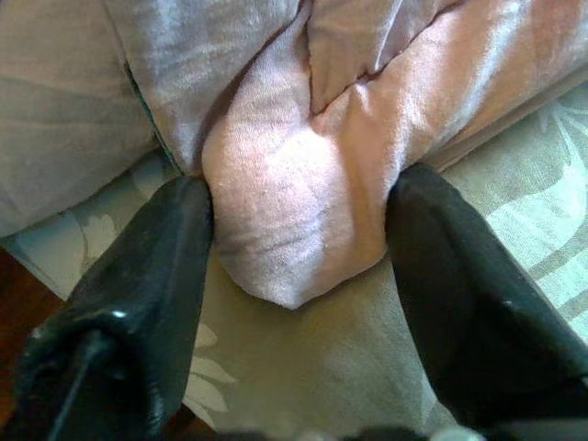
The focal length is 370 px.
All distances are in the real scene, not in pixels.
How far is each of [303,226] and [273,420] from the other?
0.177 feet

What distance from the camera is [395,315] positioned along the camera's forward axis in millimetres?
101

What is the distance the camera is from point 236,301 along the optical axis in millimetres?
107

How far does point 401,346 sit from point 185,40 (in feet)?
0.293

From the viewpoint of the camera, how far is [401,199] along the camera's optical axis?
0.280 ft

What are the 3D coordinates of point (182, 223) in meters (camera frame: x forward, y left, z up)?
(0.072, 0.021, -0.001)

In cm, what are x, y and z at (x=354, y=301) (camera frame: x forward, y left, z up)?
(10.2, -1.8, -2.3)

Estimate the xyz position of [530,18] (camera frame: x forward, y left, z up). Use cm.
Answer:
(8.2, -5.4, 4.5)

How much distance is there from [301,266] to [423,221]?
1.28 inches

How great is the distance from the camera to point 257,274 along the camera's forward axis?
0.092m

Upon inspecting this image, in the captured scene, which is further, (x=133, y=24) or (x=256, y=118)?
(x=256, y=118)

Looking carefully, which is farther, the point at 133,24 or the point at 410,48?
the point at 410,48

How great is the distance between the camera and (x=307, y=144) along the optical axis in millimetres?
95

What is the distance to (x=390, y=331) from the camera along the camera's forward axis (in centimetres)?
10.0

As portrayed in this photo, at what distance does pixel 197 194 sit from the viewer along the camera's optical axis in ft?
0.277

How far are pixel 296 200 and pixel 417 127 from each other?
0.111 feet

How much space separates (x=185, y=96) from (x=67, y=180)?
43 millimetres

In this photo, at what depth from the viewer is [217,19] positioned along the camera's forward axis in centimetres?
7.3

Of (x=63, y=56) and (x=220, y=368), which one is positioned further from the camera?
(x=220, y=368)

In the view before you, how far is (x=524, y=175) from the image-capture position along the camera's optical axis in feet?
0.344

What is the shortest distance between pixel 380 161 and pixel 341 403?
63 mm
